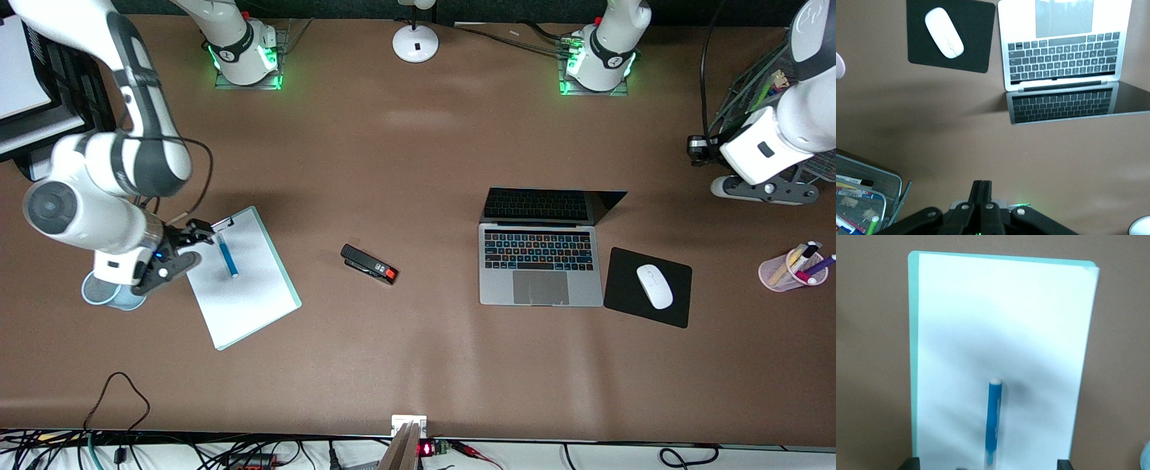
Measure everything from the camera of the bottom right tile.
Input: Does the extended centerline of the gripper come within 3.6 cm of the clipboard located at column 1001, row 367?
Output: No.
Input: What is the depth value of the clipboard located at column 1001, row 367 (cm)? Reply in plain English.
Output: 29.7 cm from the camera.
